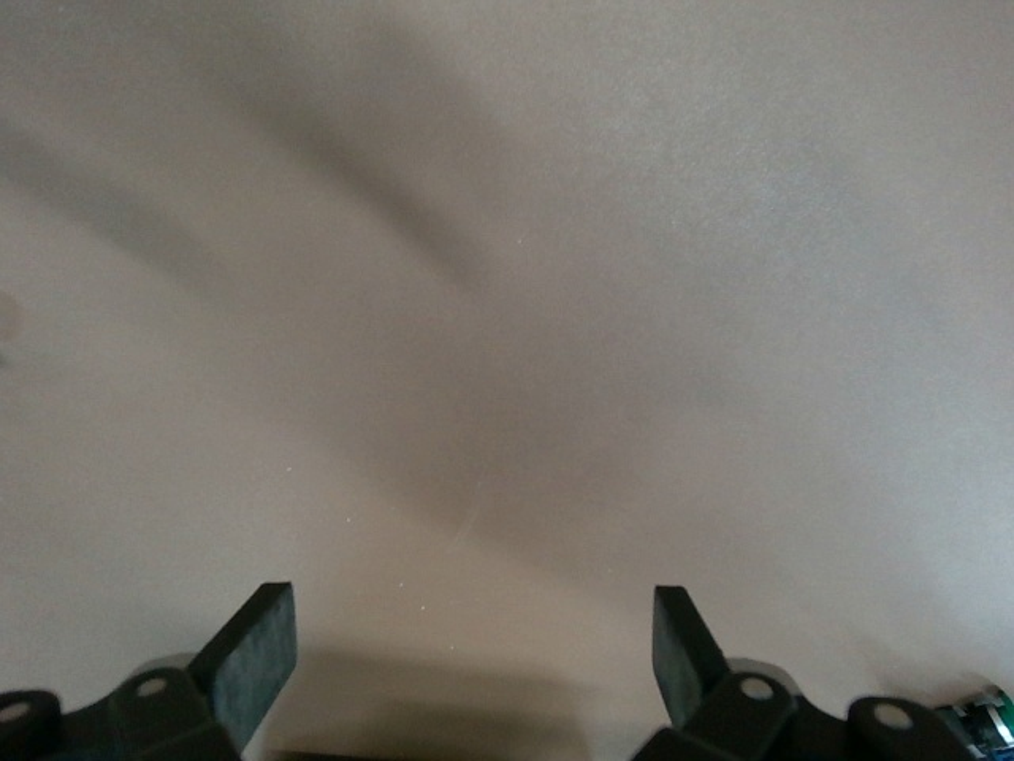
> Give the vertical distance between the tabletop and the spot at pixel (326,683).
approximately 0.0 inches
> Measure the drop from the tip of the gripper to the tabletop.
approximately 4.5 inches
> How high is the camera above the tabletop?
approximately 8.1 inches
